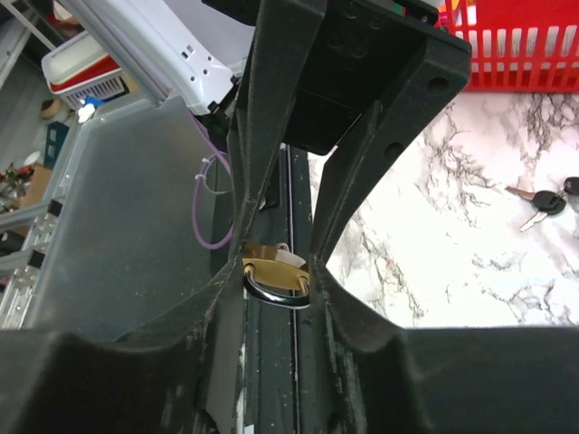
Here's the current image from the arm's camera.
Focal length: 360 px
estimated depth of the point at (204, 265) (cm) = 52.5
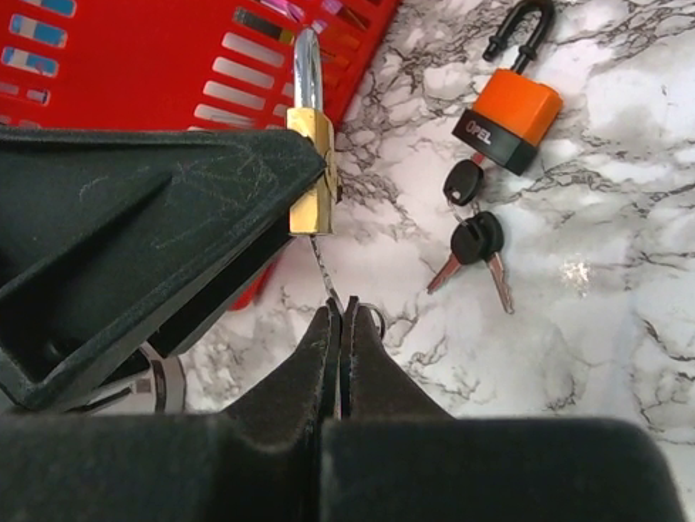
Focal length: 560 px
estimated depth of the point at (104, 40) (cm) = 28.3
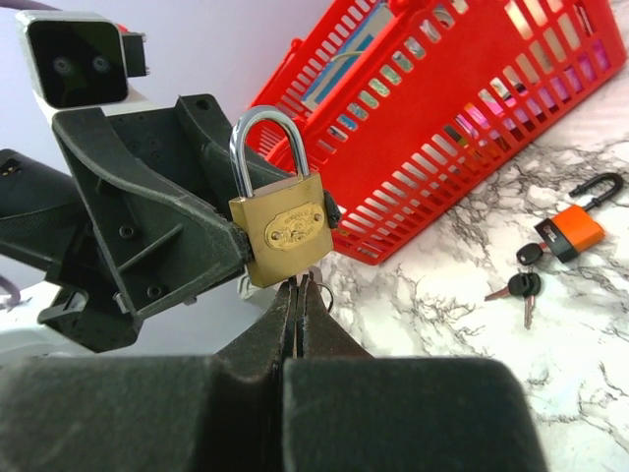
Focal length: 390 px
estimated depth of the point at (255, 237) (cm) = 12.4
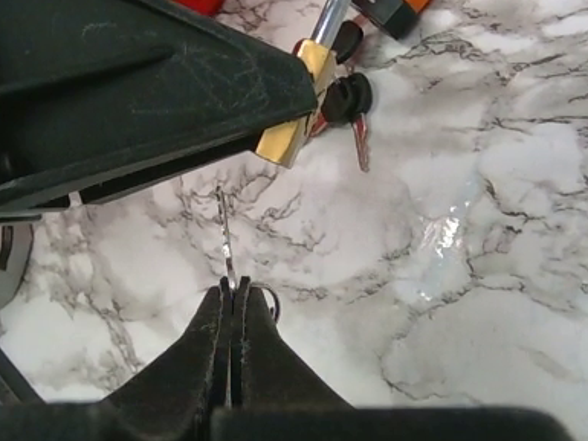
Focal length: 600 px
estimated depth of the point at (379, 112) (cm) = 31.2
